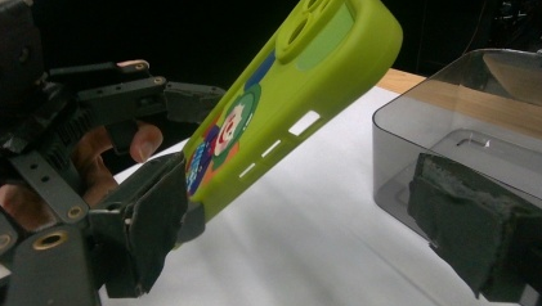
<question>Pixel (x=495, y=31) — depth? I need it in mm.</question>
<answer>Close to 1324 millimetres.</answer>
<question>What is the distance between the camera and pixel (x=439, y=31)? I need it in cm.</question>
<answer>Somewhere near 122.6 centimetres.</answer>
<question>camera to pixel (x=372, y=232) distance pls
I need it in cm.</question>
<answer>Estimated at 26.0 centimetres.</answer>
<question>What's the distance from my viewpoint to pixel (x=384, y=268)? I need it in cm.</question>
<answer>It's about 23.3 centimetres away.</answer>
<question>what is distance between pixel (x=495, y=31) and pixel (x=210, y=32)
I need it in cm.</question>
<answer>Just about 135.5 centimetres.</answer>
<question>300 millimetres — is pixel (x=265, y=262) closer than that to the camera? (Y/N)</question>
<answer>Y</answer>
